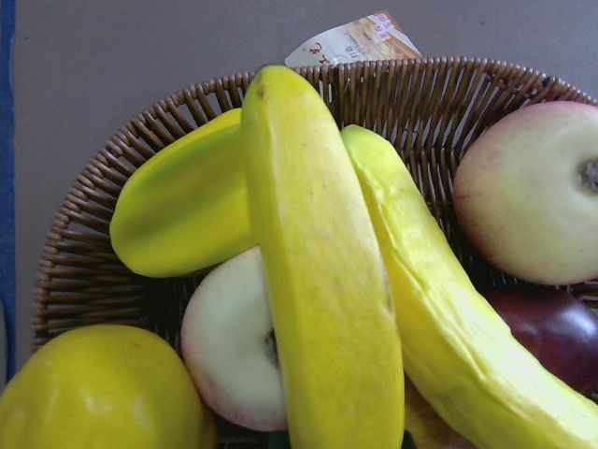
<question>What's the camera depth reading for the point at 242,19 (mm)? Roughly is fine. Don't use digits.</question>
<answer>Two hundred sixty-six millimetres.</answer>
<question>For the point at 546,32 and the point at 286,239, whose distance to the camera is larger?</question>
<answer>The point at 546,32.</answer>
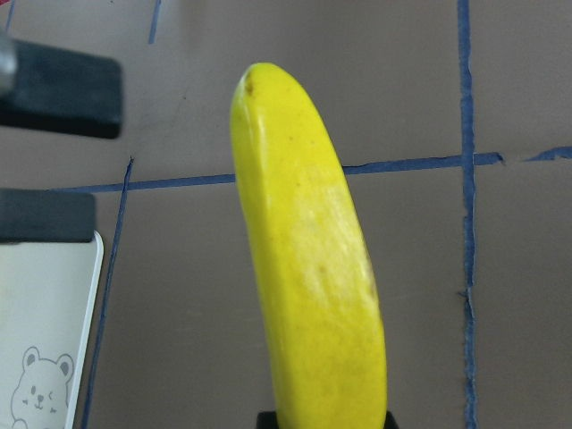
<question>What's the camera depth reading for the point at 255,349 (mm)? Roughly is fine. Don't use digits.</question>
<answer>Three hundred ninety-five millimetres.</answer>
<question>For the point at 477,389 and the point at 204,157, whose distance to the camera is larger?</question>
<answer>The point at 204,157.</answer>
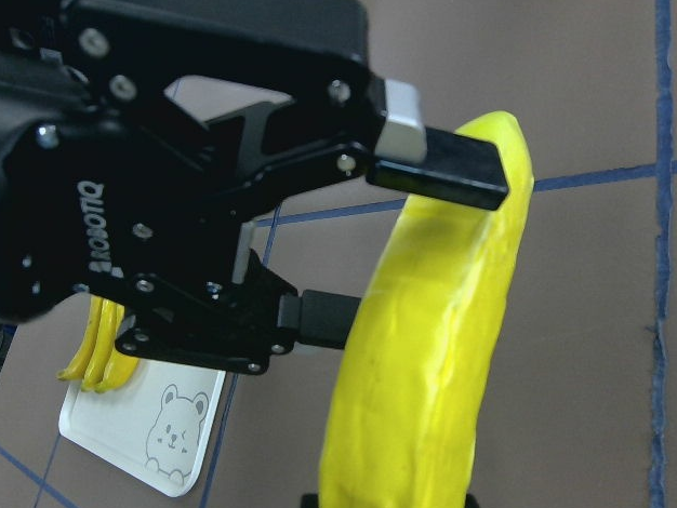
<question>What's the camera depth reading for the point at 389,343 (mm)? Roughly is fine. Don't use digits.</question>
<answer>One hundred thirty-six millimetres.</answer>
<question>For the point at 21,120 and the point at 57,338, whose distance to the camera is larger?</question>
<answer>The point at 57,338.</answer>
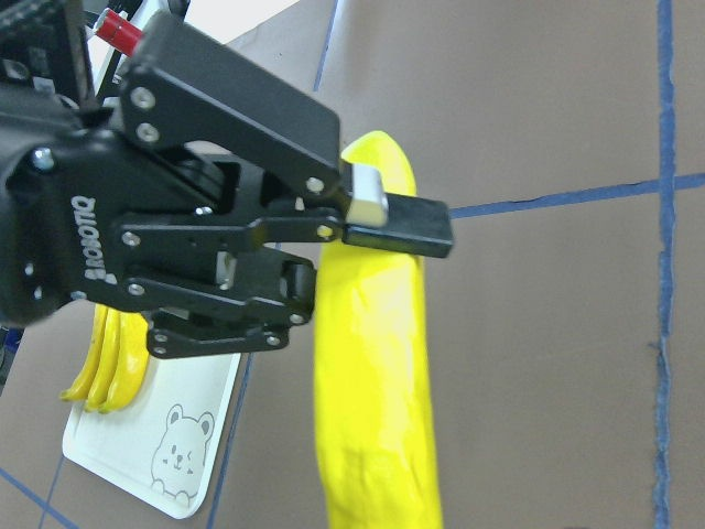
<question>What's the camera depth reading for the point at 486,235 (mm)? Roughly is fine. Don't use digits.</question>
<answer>Four hundred nineteen millimetres.</answer>
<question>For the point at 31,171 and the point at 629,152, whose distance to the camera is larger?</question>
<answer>The point at 629,152.</answer>
